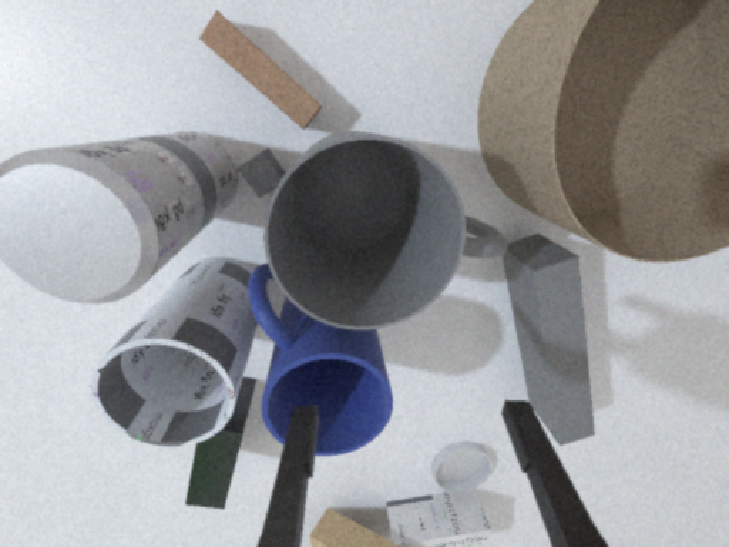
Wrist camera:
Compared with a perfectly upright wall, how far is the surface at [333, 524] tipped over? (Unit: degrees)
roughly 0 deg
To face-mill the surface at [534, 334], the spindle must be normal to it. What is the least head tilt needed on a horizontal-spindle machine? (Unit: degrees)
roughly 0 deg
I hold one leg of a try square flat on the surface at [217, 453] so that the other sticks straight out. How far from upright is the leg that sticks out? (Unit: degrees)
roughly 0 deg
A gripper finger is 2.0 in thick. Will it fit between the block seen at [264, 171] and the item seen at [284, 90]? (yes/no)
no
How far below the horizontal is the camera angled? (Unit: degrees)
roughly 66 deg
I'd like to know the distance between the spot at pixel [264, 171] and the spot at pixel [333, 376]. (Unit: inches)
roughly 5.8 in
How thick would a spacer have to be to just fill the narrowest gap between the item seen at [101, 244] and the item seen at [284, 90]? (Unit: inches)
roughly 1.6 in
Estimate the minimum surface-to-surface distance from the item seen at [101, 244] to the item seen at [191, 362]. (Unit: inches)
roughly 1.1 in
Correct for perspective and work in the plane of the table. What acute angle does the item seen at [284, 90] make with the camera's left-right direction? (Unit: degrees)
roughly 41 deg
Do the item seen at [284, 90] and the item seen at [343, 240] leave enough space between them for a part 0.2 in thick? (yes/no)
yes
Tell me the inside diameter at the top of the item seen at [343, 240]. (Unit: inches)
roughly 3.3 in
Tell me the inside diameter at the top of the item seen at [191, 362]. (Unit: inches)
roughly 2.3 in
